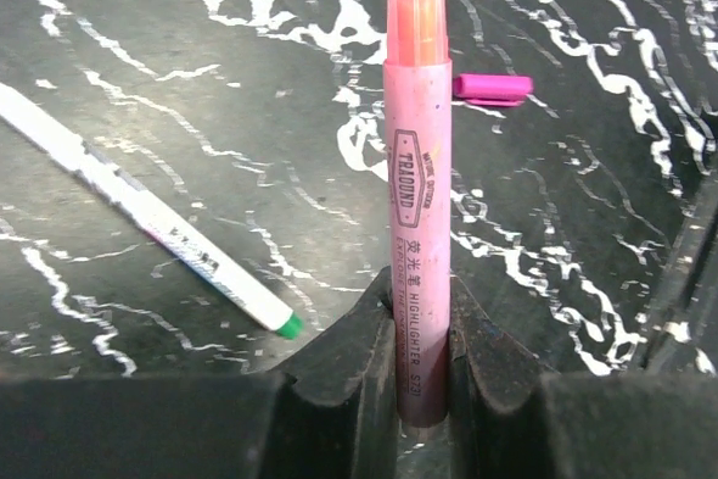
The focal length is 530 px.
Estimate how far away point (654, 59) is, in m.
0.34
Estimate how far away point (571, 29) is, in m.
0.30
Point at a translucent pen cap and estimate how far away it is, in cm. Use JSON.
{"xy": [416, 22], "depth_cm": 7.8}
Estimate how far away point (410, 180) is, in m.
0.09
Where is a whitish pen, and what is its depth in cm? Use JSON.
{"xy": [29, 120], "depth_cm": 16.0}
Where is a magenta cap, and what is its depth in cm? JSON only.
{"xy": [481, 89], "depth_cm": 25.3}
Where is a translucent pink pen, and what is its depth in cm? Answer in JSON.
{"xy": [416, 67], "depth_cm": 8.0}
